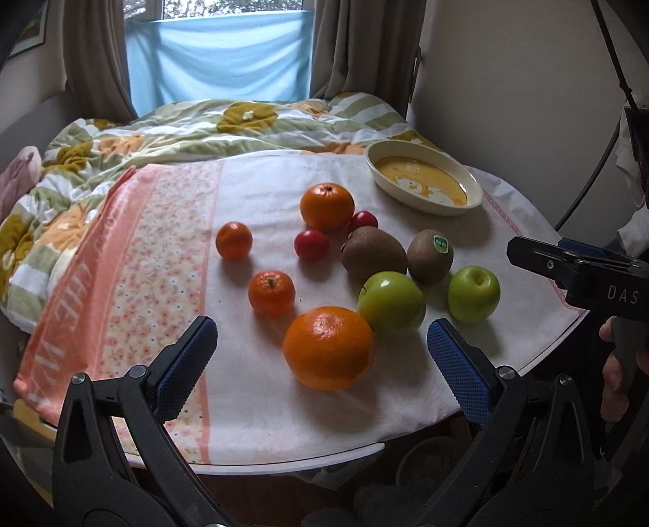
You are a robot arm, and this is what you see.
If you moved straight from the lens to each object at the same pace, which trip, to the small red fruit at (312, 244) or the large orange at (327, 346), would be slower? Format: JSON

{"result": "the small red fruit"}

If a sensor reports each object's distance from the lens in meters, which reading would be higher, the large orange at (327, 346) or the small red fruit at (312, 244)? Format: JSON

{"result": "the small red fruit"}

